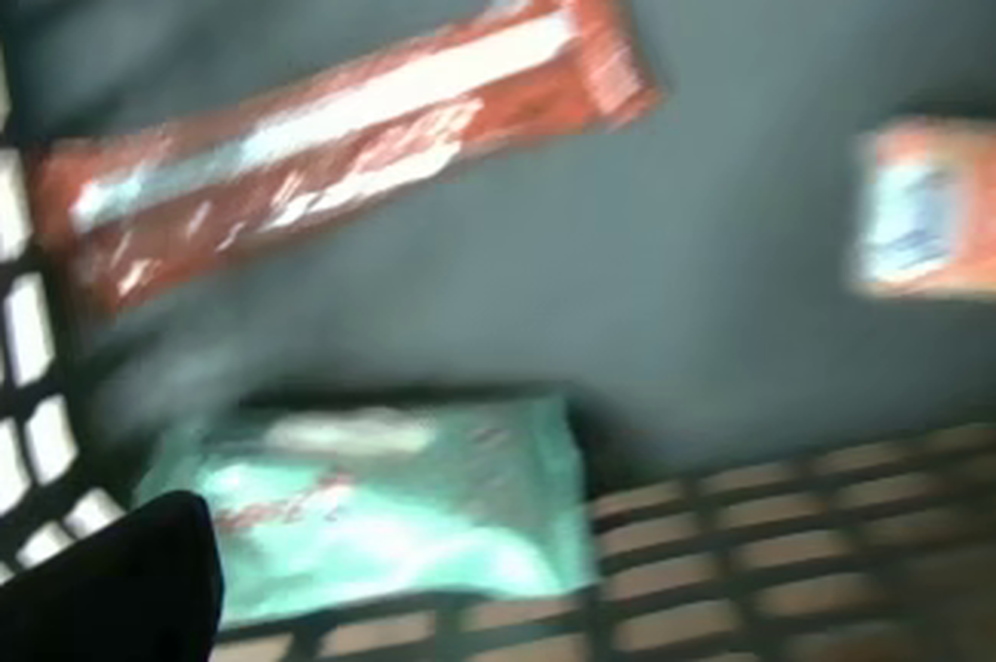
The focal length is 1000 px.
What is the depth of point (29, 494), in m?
0.265
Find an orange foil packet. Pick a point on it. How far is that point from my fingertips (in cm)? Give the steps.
Where the fingertips would meet: pixel (627, 548), depth ≈ 9.5 cm
Orange foil packet: pixel (163, 200), depth ≈ 29.3 cm
Forward = object depth - fingertip depth = 29.3 - 9.5 = 19.8 cm
Right of the fingertips ≈ -13.9 cm
Down from the fingertips ≈ -3.2 cm
Straight-line distance = √(forward² + right² + down²) = √(19.8² + (-13.9)² + (-3.2)²) = 24.4 cm
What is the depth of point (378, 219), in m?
0.312
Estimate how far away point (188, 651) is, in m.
0.091
